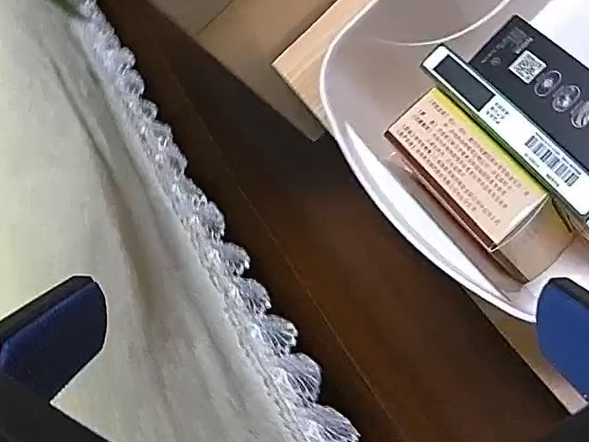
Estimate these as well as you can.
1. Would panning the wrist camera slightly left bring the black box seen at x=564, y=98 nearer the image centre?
no
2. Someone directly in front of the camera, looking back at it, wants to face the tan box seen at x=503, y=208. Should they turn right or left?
left
